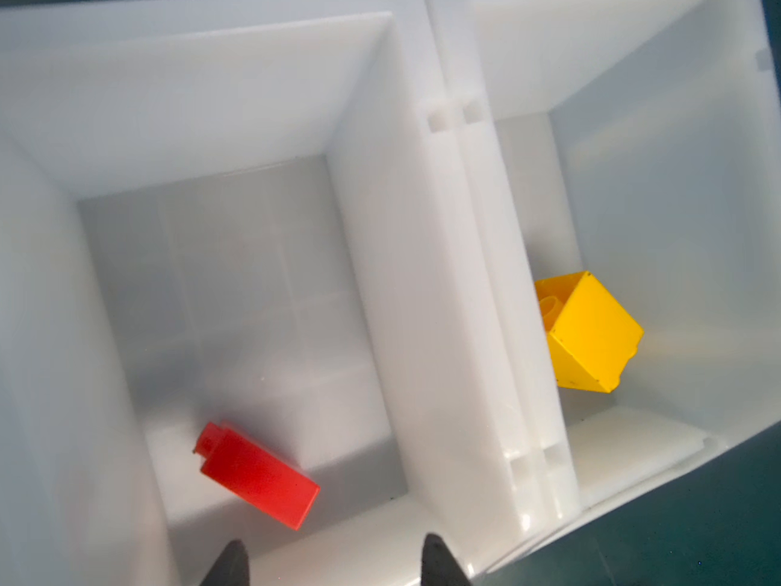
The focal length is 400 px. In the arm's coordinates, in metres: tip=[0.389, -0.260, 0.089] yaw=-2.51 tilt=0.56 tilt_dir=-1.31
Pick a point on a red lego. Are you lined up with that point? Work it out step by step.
Red lego: pixel (240, 465)
Going straight down, the gripper lands at: (297, 472)
Error right in the image ≈ -0.020 m
Error up in the image ≈ 0.003 m
Image right, in the arm's axes = (cos(yaw), sin(yaw)) = (cos(-2.51), sin(-2.51)) = (-0.807, -0.590)
Image up, in the arm's axes = (-sin(yaw), cos(yaw)) = (0.590, -0.807)
Move = error right × image right + error up × image up = -0.020 × (-0.807, -0.590) + 0.003 × (0.590, -0.807) = (0.018, 0.009) m
Goal = tip + move = (0.389, -0.260) + (0.018, 0.009) = (0.407, -0.251) m
Distance to move = √(0.018² + 0.009²) = 0.02012 m
Lined up (within 0.02 m)? 0.02012 ≥ 0.02, so no
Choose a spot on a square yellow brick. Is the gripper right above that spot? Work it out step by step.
Square yellow brick: pixel (594, 333)
Going straight down, the gripper lands at: (297, 472)
Error right in the image ≈ 0.123 m
Error up in the image ≈ 0.045 m
Image right, in the arm's axes = (cos(yaw), sin(yaw)) = (cos(-2.51), sin(-2.51)) = (-0.807, -0.590)
Image up, in the arm's axes = (-sin(yaw), cos(yaw)) = (0.590, -0.807)
Move = error right × image right + error up × image up = 0.123 × (-0.807, -0.590) + 0.045 × (0.590, -0.807) = (-0.073, -0.109) m
Goal = tip + move = (0.389, -0.260) + (-0.073, -0.109) = (0.316, -0.369) m
Distance to move = √((-0.073)² + (-0.109)²) = 0.131 m
Lined up (within 0.02 m)? 0.131 ≥ 0.02, so no
